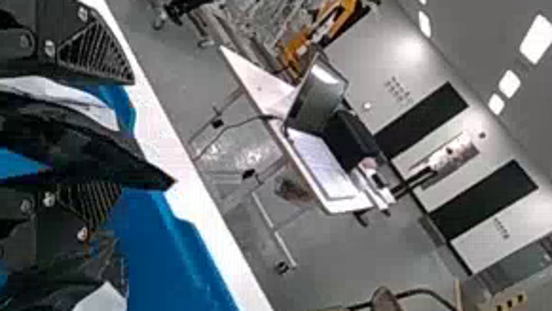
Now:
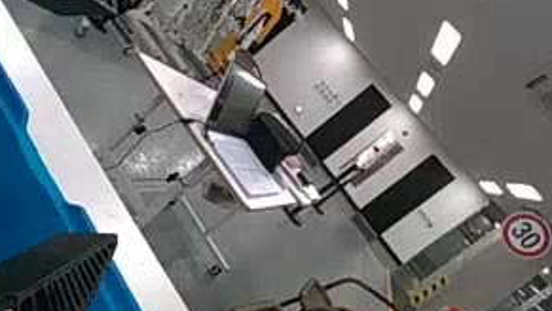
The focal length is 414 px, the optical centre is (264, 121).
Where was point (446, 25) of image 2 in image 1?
[540, 20]
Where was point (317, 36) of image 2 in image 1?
[391, 31]
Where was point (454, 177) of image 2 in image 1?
[537, 186]
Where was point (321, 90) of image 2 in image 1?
[391, 87]
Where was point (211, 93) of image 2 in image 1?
[287, 89]
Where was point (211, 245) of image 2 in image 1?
[279, 241]
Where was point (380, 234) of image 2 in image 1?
[449, 240]
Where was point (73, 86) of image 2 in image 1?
[151, 77]
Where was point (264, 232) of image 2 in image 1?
[333, 231]
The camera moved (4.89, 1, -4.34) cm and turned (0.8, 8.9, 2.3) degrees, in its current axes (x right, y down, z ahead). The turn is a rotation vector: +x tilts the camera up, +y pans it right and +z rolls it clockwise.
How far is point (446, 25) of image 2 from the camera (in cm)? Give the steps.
In image 1: (540, 20)
Lens distortion: small
Without the rotation = (540, 20) rotated by (-0.8, -8.9, -2.3) degrees = (451, 25)
Disparity in x = 451 − 446 = 5 px, too small to triangulate
Depth ≈ 473.1 cm
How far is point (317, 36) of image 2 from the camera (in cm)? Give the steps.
In image 1: (391, 31)
Lens distortion: small
Without the rotation = (391, 31) rotated by (-0.8, -8.9, -2.3) degrees = (320, 36)
Disparity in x = 320 − 317 = 3 px, too small to triangulate
Depth ≈ 833.2 cm
